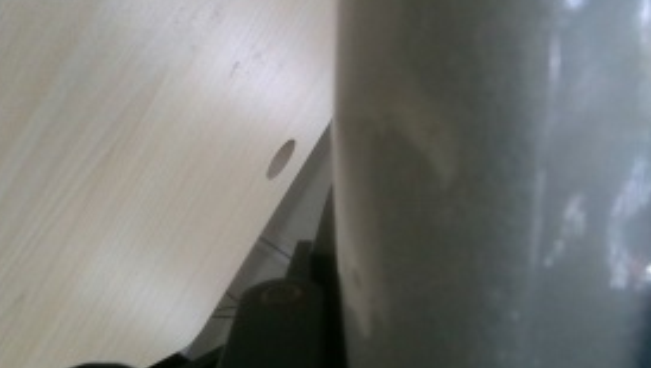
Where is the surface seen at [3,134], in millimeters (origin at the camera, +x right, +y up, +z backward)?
(-134, 21, -235)

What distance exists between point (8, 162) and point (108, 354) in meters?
0.284

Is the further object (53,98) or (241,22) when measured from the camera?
(241,22)

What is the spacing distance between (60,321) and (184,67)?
194 millimetres

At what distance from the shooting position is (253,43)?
1.243ft

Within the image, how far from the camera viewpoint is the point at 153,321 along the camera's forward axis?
527mm

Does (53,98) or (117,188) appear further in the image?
(117,188)

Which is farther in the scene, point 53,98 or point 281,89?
point 281,89

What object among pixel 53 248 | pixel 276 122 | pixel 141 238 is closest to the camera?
pixel 53 248

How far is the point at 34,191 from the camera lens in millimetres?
275

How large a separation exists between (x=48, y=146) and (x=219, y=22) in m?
0.124

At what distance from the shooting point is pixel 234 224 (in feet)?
1.905

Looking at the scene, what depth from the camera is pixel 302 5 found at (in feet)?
1.350

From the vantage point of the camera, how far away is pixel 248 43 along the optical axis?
1.222ft

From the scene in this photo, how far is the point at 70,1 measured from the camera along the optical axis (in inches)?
8.85

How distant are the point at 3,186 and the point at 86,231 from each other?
0.087 meters

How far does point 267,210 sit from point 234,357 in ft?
1.960

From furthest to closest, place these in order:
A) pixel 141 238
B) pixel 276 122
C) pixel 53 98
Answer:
pixel 276 122, pixel 141 238, pixel 53 98

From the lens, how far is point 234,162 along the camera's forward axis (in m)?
0.478

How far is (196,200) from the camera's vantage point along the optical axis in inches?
17.89

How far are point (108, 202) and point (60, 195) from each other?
0.143 feet

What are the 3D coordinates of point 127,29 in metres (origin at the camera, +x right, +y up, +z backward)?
(-0.095, 0.075, -0.263)

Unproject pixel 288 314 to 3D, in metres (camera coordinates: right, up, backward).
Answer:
(-0.005, -0.019, -0.075)
